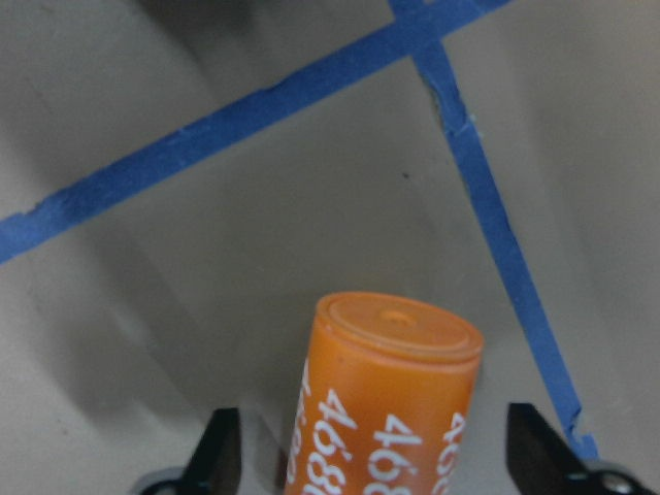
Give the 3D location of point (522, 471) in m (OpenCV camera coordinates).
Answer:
(0.046, 0.054, 0.115)

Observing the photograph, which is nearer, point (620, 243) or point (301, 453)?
point (301, 453)

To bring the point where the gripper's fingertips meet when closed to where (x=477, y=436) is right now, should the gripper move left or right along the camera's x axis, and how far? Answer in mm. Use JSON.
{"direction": "right", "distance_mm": 41}

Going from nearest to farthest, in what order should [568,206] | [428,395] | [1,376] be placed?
[428,395] → [1,376] → [568,206]

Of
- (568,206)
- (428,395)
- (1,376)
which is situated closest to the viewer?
(428,395)

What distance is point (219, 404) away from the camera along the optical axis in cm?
15.3

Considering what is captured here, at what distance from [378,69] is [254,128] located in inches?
1.60

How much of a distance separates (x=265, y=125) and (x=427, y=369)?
0.264 ft

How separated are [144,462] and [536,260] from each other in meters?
0.146

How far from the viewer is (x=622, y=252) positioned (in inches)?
6.77

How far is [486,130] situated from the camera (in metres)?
0.152

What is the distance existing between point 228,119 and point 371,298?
0.224ft

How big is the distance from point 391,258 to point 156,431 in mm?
92

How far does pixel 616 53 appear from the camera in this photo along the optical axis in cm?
15.5

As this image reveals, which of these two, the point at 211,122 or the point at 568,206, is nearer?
the point at 211,122

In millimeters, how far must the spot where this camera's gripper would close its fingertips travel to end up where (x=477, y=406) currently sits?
42

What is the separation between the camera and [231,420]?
13.1 centimetres

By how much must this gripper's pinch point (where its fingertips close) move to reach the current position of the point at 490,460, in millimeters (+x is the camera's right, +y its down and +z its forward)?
(33, 3, -22)

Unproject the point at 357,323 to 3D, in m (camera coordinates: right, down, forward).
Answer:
(0.007, 0.020, 0.129)

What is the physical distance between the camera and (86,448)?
147mm

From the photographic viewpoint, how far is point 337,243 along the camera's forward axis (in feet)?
0.492

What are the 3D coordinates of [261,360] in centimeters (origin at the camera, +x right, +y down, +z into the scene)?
(-2.3, 3.5, 15.3)

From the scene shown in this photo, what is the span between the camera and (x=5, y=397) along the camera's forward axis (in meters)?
0.139

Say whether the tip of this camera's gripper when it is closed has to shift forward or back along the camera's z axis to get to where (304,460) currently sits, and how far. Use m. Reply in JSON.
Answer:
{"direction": "back", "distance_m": 0.030}

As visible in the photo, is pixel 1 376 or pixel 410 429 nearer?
pixel 410 429

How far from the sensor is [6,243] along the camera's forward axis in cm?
13.0

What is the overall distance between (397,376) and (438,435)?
0.019 meters
